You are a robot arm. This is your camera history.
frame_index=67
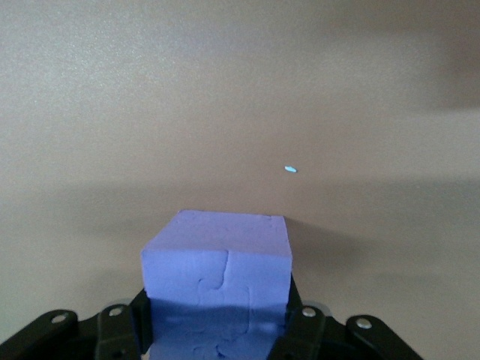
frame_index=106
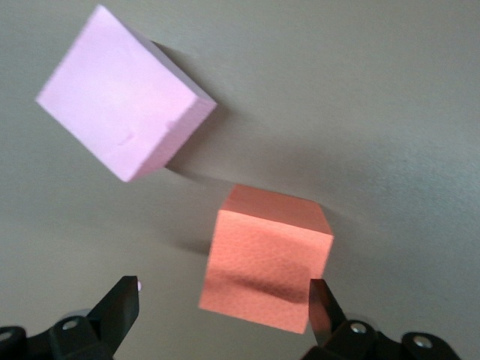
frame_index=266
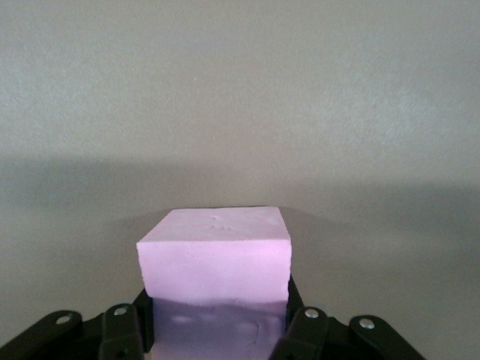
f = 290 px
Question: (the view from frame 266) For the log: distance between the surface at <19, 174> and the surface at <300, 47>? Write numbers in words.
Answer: One hundred eighty-four millimetres.

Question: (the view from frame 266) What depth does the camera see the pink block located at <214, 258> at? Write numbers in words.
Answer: One hundred fourteen millimetres.

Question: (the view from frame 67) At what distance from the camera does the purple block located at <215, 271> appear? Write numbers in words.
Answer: One hundred seventeen millimetres.

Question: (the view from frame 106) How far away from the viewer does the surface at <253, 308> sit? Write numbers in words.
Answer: One hundred fifty-six millimetres.

